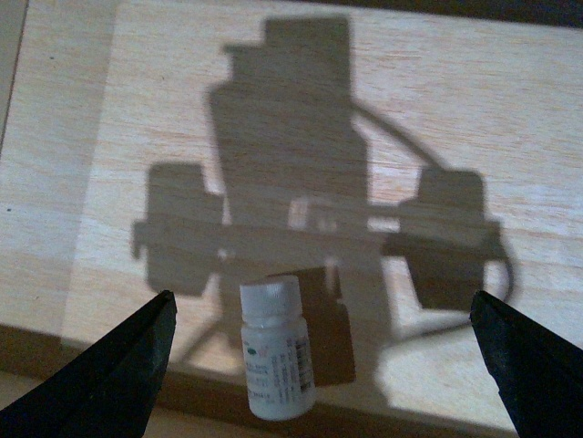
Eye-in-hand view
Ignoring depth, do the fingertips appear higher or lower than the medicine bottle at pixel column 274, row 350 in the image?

Higher.

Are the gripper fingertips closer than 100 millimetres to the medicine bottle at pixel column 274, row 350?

Yep.

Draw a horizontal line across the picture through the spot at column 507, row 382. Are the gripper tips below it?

Nope.

